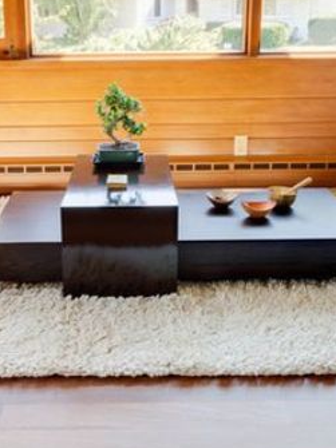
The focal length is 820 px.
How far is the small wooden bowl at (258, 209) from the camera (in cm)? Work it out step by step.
Edges: (242, 207), (274, 207)
True span ≈ 13.0 cm
Apparent span = 274 − 242 = 32 px
Depth = focal length × true span / apparent span = 820 × 13.0 / 32 = 333.1 cm
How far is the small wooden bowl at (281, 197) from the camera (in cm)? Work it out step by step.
Edges: (269, 196), (297, 196)
True span ≈ 11.8 cm
Apparent span = 297 − 269 = 28 px
Depth = focal length × true span / apparent span = 820 × 11.8 / 28 = 345.6 cm
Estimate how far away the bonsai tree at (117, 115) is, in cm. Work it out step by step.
Edges: (114, 83), (114, 147)
True span ≈ 27.4 cm
Apparent span = 147 − 83 = 64 px
Depth = focal length × true span / apparent span = 820 × 27.4 / 64 = 351.1 cm
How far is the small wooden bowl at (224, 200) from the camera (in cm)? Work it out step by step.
Edges: (206, 196), (237, 196)
True span ≈ 13.4 cm
Apparent span = 237 − 206 = 31 px
Depth = focal length × true span / apparent span = 820 × 13.4 / 31 = 354.5 cm
